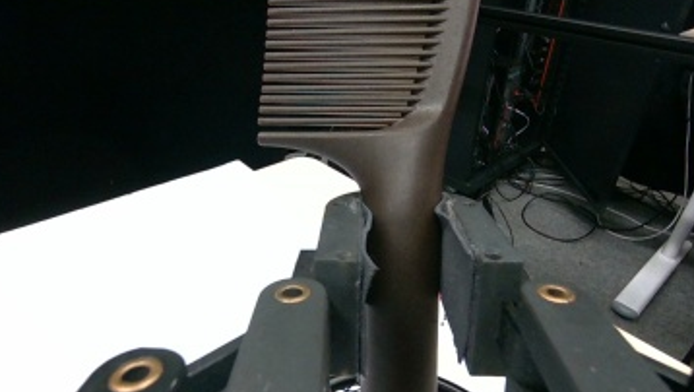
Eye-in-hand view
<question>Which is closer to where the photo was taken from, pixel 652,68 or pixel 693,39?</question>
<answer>pixel 693,39</answer>
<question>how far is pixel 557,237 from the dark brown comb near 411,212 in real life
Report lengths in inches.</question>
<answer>~60.0 inches</answer>
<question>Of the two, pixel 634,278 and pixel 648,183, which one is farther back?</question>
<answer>pixel 648,183</answer>
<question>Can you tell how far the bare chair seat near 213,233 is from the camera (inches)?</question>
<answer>not in this picture</answer>
